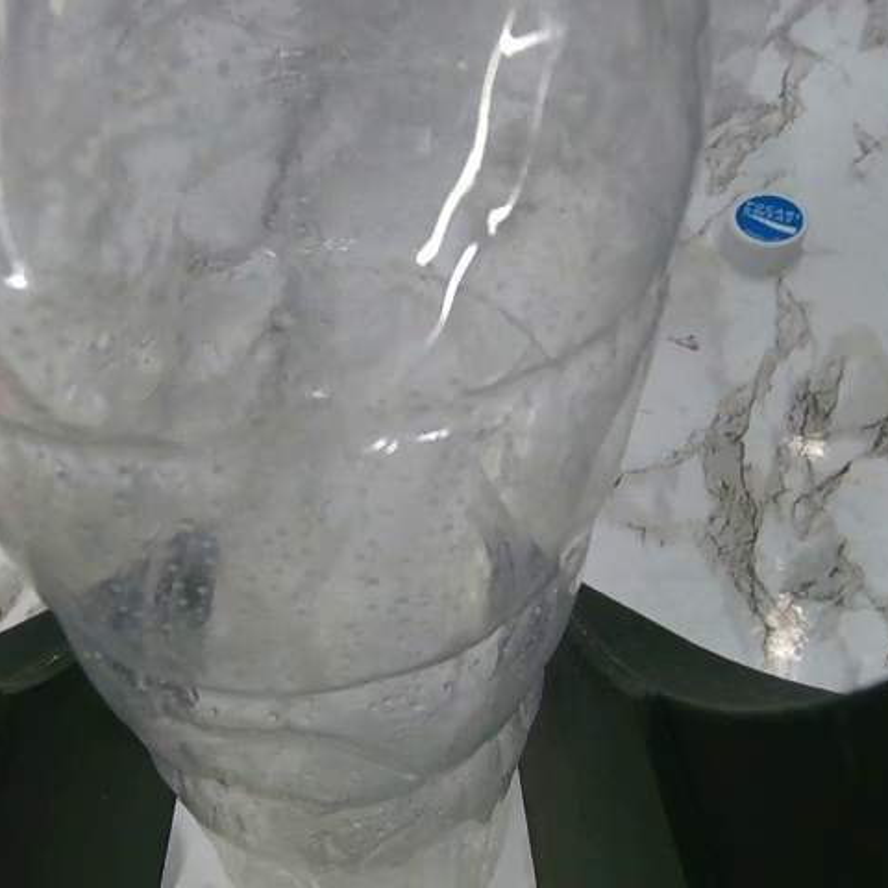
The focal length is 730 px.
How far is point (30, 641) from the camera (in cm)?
8.9
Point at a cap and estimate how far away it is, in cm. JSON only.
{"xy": [763, 232], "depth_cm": 27.8}
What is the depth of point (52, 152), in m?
0.348
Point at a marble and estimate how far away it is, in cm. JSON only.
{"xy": [783, 522], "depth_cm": 23.9}
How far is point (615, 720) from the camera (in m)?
0.075
